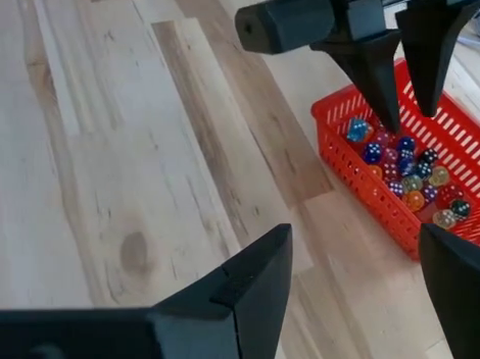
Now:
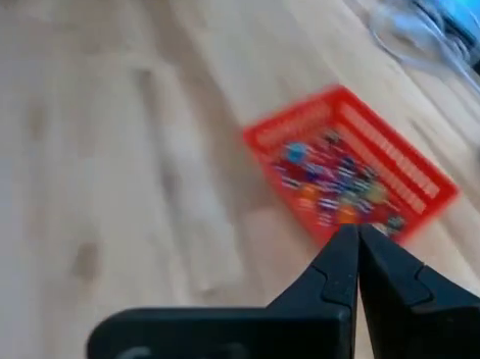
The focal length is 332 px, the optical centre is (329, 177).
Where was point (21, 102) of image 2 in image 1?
[14, 55]
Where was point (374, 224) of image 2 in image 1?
[443, 211]
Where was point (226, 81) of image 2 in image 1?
hidden
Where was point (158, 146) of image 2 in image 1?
[195, 117]
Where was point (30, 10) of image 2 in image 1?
out of view
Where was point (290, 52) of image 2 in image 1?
hidden
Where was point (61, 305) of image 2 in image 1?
[114, 306]
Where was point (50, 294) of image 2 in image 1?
[98, 294]
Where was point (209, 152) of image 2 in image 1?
[255, 126]
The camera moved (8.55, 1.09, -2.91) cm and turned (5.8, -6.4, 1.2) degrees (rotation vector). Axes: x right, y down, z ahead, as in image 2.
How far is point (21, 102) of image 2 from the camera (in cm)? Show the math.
Same point in image 1: (14, 55)
Lens distortion: too large to triangulate
Estimated depth: about 33.3 cm
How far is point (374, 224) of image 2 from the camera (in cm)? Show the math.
Same point in image 1: (443, 211)
Lens distortion: small
Corrected for the turn = (443, 211) rotated by (-5.8, 6.4, -1.2) degrees = (490, 245)
Disparity in x = 490 - 374 = 116 px
Pixels from centre = 490 - 329 = 161 px
Depth = (focal length * move right - pixels from centre * move ahead) / disparity = (332 * 8.55 - 161 * (-2.91)) / 116 = (2838.6 - (-468.51)) / 116 = 3307.11 / 116 = 28.5 cm
